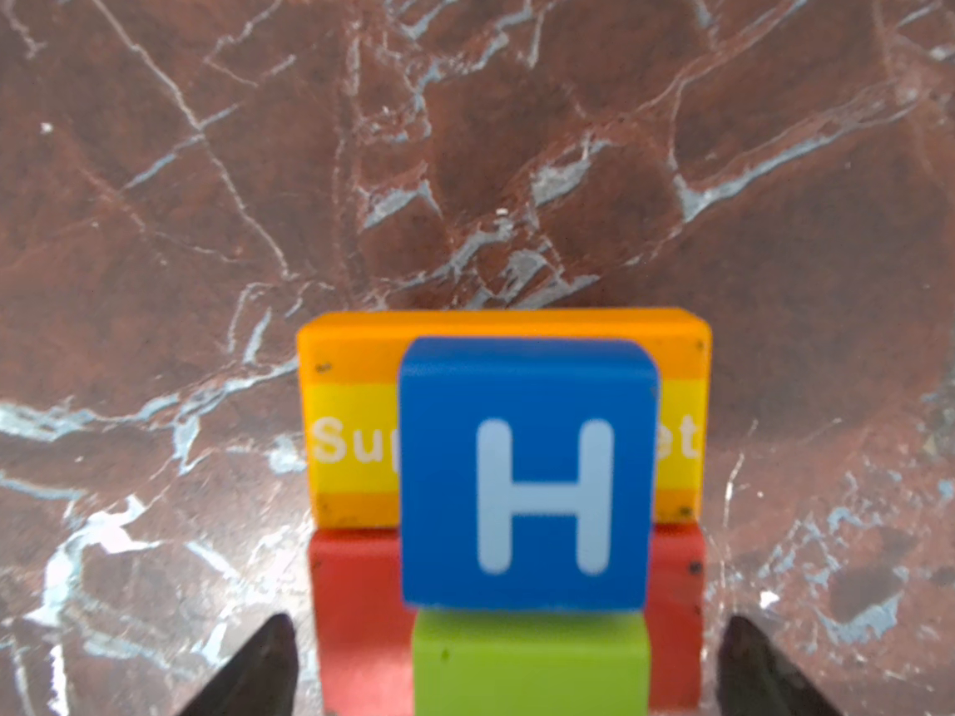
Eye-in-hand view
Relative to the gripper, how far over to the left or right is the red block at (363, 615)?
Just about 2.0 cm to the left.
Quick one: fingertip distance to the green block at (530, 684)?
Close to 2.8 cm.
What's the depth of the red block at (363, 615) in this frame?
I'd estimate 8.5 cm.
